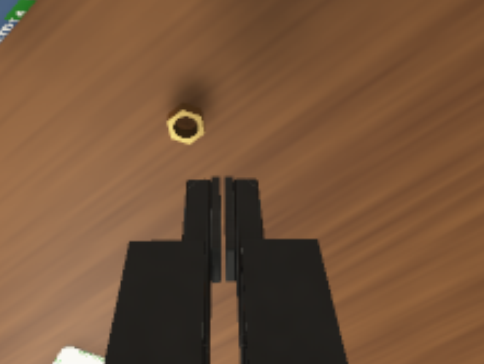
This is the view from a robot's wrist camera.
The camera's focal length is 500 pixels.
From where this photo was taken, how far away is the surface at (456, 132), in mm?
Its depth is about 152 millimetres.
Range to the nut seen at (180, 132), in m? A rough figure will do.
0.14 metres.
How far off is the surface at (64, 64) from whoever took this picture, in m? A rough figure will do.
I'd say 0.13 metres.
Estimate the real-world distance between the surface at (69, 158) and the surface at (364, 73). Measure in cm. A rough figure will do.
About 9 centimetres.
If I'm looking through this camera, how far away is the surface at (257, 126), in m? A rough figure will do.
Approximately 0.15 metres.
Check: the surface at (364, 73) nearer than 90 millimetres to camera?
no
